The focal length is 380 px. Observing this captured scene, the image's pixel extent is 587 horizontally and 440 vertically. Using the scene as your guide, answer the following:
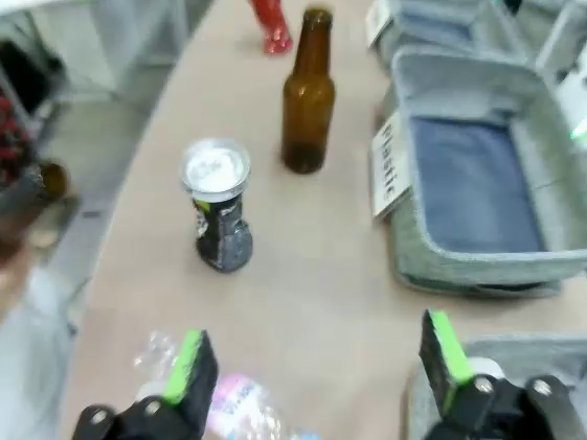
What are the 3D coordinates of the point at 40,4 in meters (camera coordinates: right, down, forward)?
(-0.713, -0.610, 0.769)

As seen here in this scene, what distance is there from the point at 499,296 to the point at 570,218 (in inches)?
5.18

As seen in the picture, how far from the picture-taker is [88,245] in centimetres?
135.7

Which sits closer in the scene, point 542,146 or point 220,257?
point 220,257

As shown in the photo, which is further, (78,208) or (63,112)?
(63,112)

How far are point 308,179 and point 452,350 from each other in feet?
1.125

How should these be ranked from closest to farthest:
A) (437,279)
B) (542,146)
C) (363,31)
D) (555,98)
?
(437,279) < (555,98) < (542,146) < (363,31)

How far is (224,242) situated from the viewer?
1.095 feet

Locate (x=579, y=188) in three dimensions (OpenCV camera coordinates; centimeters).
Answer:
(32.5, -3.8, 34.5)

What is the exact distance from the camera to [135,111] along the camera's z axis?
1728 mm

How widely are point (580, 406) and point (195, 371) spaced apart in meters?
0.413

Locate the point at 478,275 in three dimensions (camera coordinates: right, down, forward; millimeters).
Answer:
(165, 49, 309)

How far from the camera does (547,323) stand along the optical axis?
1.156ft

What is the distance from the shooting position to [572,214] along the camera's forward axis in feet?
1.167

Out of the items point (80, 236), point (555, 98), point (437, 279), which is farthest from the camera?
point (80, 236)

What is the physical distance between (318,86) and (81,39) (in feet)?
5.600

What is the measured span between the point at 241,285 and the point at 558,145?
412mm

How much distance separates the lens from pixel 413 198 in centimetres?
32.8

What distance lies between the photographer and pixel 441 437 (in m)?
0.073

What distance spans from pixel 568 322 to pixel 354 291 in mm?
269

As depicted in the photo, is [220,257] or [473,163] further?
[473,163]

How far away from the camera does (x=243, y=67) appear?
1.779ft

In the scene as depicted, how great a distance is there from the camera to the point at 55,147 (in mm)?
1588
